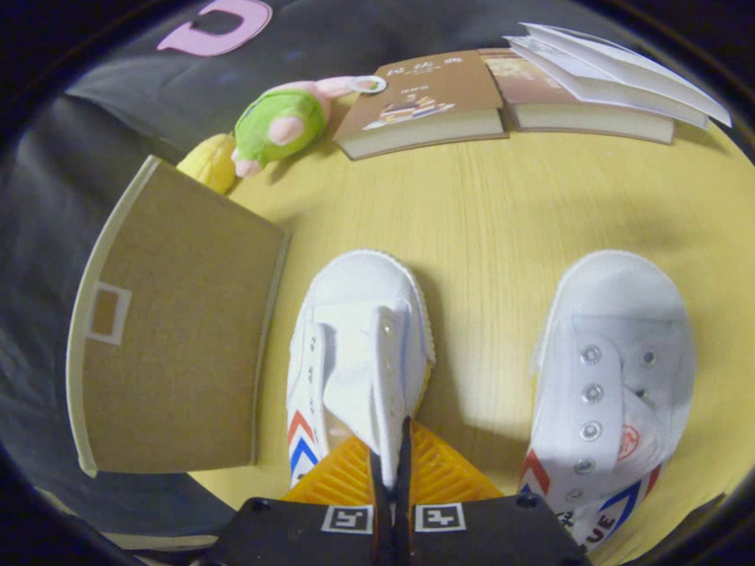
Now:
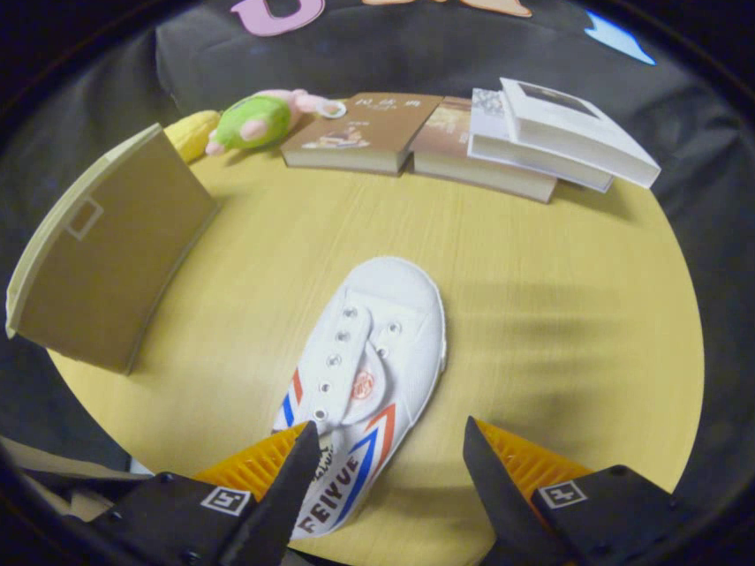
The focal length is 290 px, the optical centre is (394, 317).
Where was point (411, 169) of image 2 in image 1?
[517, 126]
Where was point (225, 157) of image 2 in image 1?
[265, 174]
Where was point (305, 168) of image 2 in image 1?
[378, 155]
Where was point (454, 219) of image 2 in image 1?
[610, 179]
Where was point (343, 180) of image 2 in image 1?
[440, 156]
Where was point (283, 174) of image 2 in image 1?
[353, 170]
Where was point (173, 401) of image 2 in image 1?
hidden
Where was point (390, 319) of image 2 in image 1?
moved
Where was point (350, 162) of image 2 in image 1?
[436, 134]
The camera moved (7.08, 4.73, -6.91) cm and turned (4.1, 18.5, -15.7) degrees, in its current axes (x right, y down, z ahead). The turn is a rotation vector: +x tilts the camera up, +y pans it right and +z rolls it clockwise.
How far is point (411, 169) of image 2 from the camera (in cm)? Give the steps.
Same point in image 1: (517, 126)
Lens distortion: too large to triangulate
Depth: about 30.7 cm
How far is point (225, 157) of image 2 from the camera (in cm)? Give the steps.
Same point in image 1: (265, 174)
Lens distortion: too large to triangulate
Depth: about 37.8 cm
